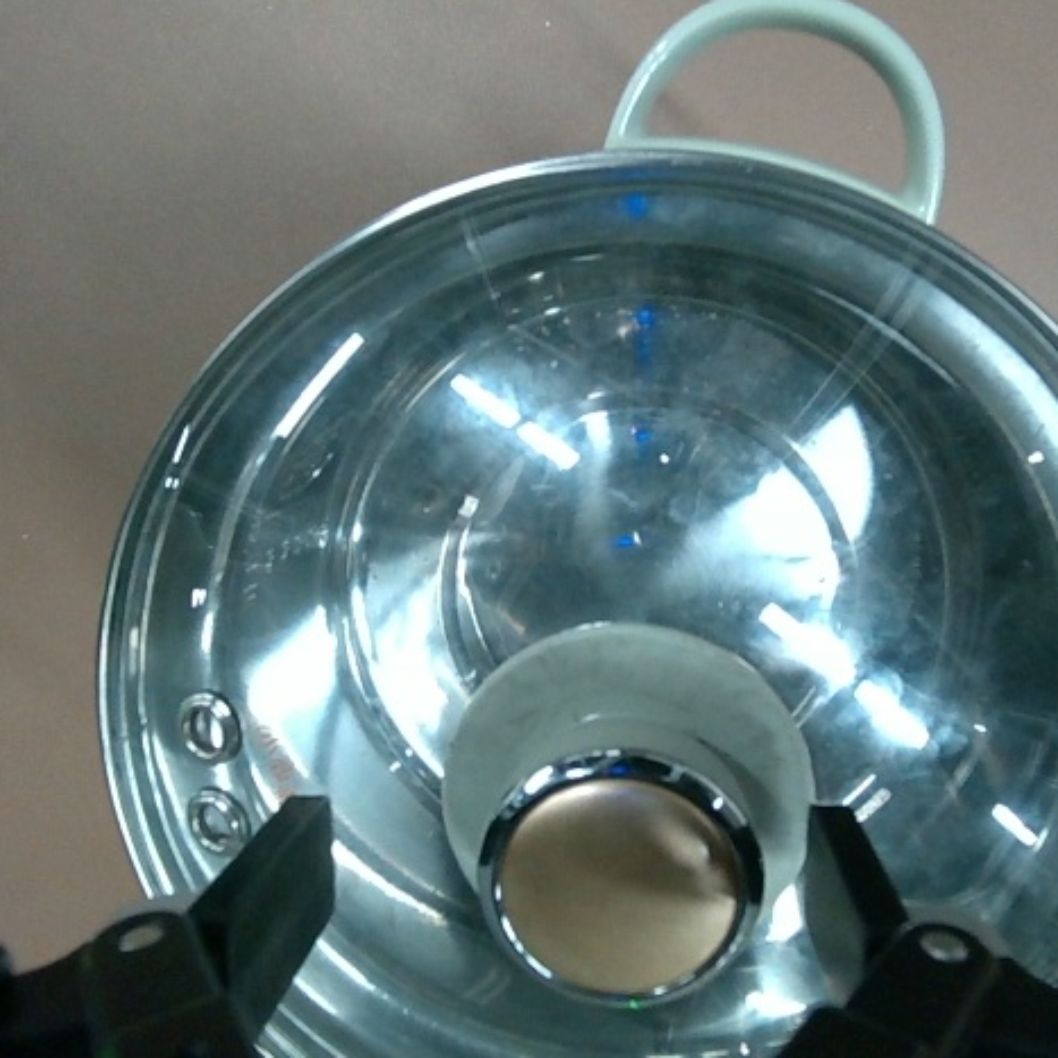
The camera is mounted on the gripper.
* **the copper-coloured knob width (real):** 0.040 meters
* **estimated depth of the copper-coloured knob:** 0.141 meters
